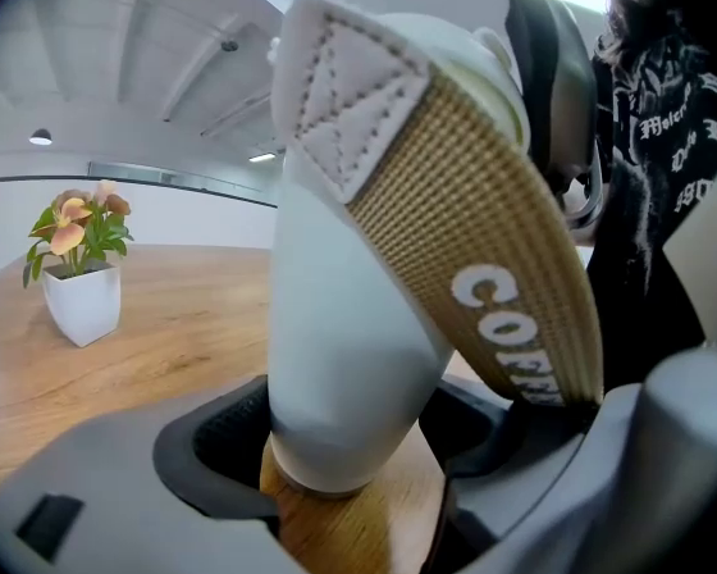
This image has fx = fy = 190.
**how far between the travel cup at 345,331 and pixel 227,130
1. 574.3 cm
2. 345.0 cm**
1

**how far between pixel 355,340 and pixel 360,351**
0.5 cm

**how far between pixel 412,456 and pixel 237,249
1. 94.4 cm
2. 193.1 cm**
1

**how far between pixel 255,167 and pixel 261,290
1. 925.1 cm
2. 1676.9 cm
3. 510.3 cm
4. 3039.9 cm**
3

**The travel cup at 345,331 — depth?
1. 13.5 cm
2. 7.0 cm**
2

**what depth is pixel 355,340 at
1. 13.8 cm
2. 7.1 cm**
2

